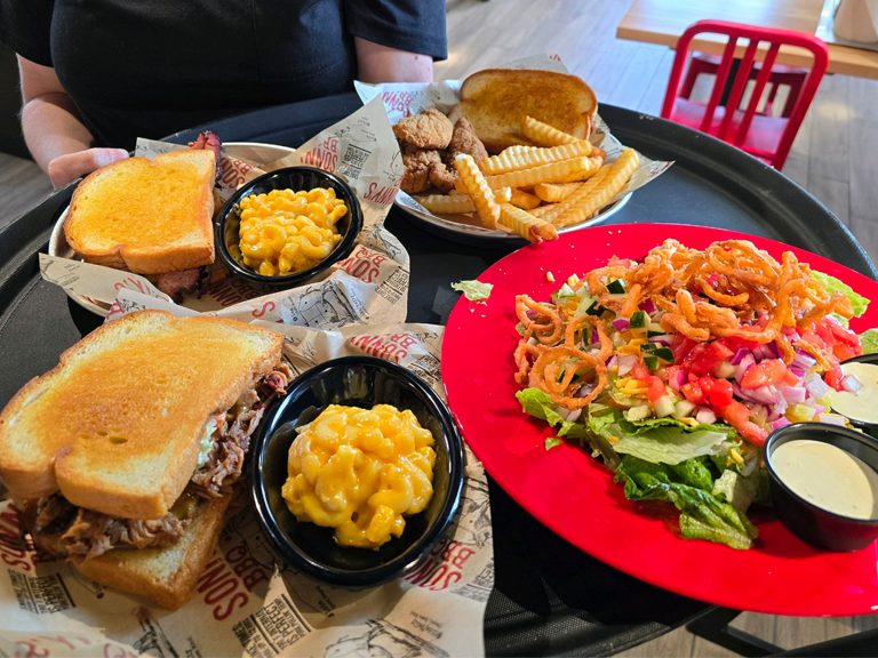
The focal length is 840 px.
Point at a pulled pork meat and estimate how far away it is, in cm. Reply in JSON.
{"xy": [166, 530], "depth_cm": 36.2}
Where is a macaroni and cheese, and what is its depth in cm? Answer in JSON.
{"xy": [360, 472], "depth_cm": 36.9}
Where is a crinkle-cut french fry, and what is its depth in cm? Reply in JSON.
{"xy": [549, 173], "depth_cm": 54.5}
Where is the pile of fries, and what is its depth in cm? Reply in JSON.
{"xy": [536, 183], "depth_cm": 55.2}
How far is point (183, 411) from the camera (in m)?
0.39
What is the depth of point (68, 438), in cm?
37.4
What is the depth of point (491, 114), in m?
0.63
